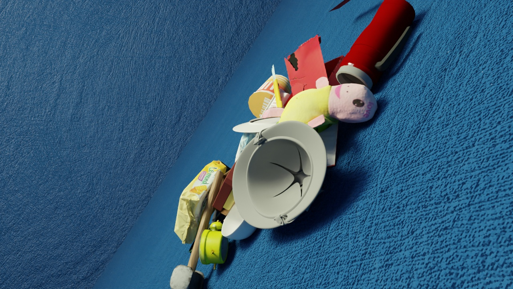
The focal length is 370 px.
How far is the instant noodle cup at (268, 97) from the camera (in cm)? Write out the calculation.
Edges: (253, 114), (288, 79)
Actual size across the view ≈ 16.4 cm
Size in the image = sqrt((288 - 253)^2 + (114 - 79)^2) = 49 px
Depth = focal length * actual size / size in the image = 370 * 16.4 / 49 = 123.8 cm
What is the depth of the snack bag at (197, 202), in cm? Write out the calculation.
Edges: (220, 160), (181, 242)
Actual size across the view ≈ 26.2 cm
Size in the image = sqrt((220 - 181)^2 + (242 - 160)^2) = 91 px
Depth = focal length * actual size / size in the image = 370 * 26.2 / 91 = 106.5 cm
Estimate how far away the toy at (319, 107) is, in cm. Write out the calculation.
Edges: (261, 116), (372, 93)
Actual size across the view ≈ 22.8 cm
Size in the image = sqrt((372 - 261)^2 + (116 - 93)^2) = 113 px
Depth = focal length * actual size / size in the image = 370 * 22.8 / 113 = 74.7 cm
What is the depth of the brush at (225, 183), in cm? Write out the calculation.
Edges: (235, 162), (214, 208)
Actual size across the view ≈ 12.0 cm
Size in the image = sqrt((235 - 214)^2 + (208 - 162)^2) = 51 px
Depth = focal length * actual size / size in the image = 370 * 12.0 / 51 = 87.1 cm
